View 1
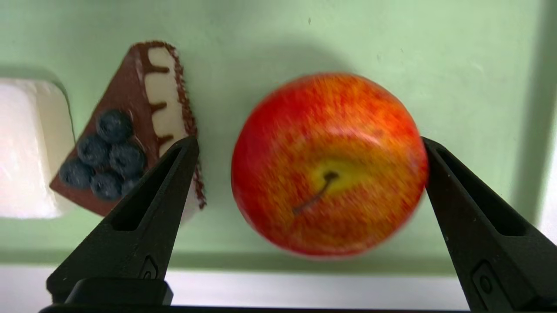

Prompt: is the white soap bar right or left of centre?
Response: left

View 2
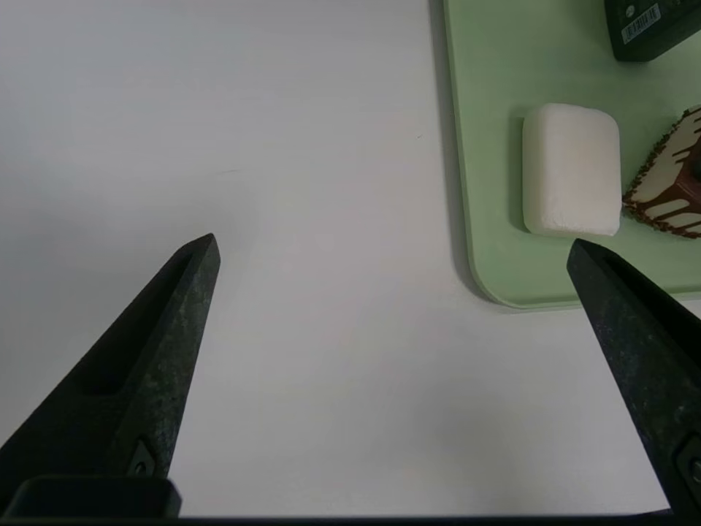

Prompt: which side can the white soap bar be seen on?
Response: right

